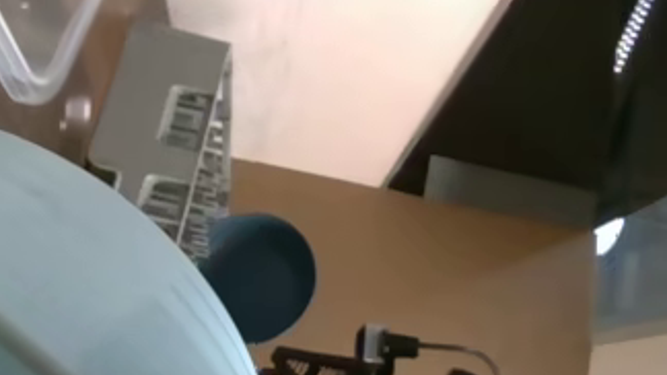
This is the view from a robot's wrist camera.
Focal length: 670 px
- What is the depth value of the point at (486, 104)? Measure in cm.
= 108.5
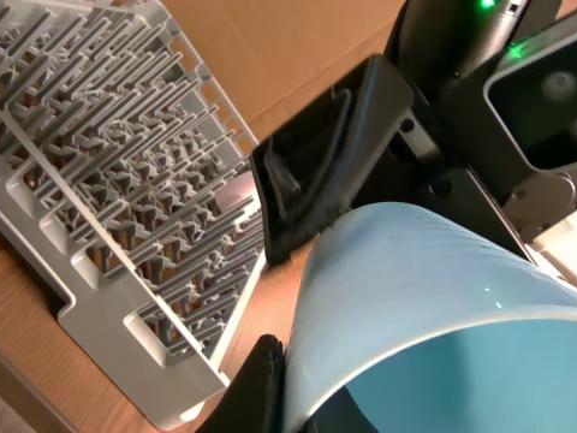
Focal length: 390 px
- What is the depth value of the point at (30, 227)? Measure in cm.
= 32.3
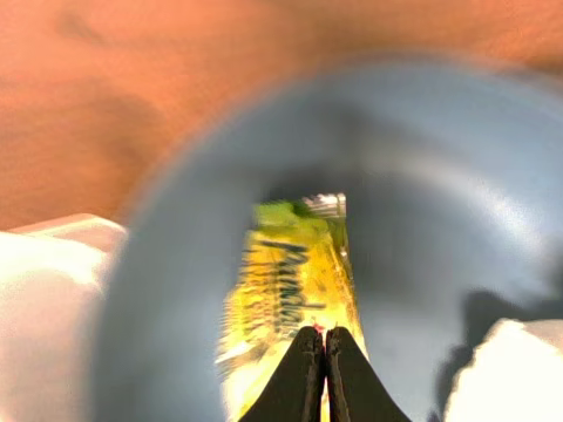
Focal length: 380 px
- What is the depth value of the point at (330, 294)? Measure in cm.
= 14.6
